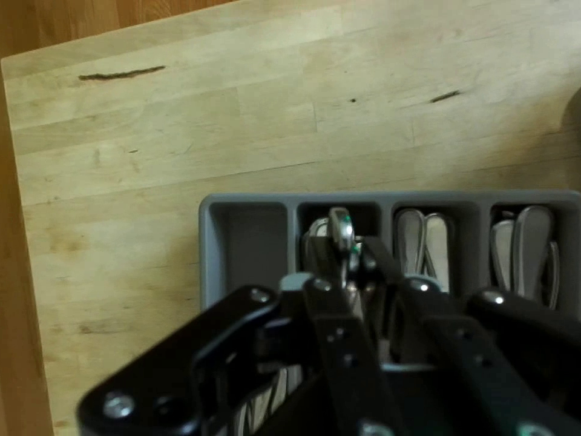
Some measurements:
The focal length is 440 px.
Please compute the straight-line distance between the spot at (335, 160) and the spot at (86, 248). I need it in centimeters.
23.3 cm
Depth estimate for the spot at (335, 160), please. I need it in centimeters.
35.0 cm
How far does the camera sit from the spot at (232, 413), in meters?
0.107 m
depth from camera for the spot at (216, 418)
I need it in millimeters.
95 mm
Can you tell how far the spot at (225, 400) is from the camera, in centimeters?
10.4 cm
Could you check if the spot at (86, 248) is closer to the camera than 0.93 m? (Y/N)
Y
